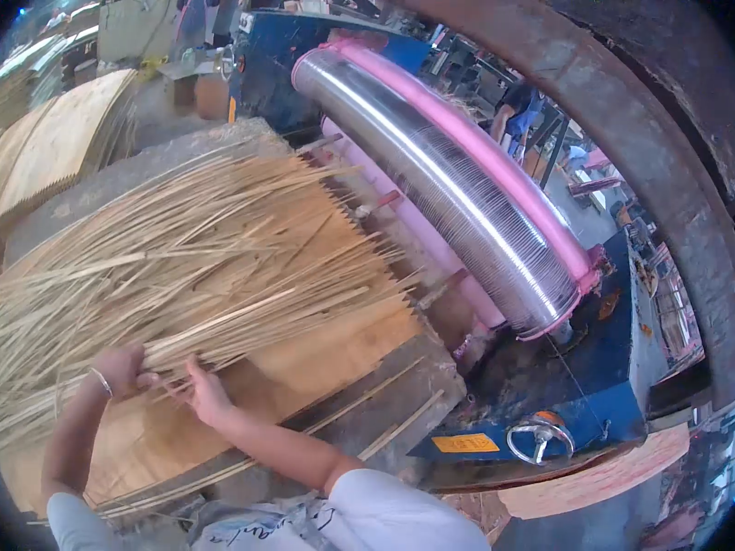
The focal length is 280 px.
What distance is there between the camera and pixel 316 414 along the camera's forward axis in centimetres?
53.5

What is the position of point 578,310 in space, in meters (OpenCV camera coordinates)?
(0.641, 0.105, 0.678)

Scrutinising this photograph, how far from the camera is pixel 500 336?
118.3cm

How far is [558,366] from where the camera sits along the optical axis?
55.0cm

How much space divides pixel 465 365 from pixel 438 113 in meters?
1.002

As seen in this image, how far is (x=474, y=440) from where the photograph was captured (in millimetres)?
670

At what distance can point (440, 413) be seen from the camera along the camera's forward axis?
62.2 cm

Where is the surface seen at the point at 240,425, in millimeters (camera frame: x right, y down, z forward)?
(-211, 250, 389)

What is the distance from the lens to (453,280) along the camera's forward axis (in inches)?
34.18

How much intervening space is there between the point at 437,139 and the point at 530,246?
1.218 ft

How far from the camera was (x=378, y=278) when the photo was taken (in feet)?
2.227

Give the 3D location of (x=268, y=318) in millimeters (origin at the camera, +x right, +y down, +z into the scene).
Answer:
(-180, 78, 490)

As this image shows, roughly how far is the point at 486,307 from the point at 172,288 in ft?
3.246

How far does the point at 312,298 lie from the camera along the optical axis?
21.62 inches

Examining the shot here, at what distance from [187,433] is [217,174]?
649 millimetres

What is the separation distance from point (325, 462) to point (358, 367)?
23.2cm

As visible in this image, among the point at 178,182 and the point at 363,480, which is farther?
the point at 178,182

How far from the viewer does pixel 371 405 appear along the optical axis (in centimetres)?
58.4

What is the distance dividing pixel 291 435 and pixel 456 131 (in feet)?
2.718
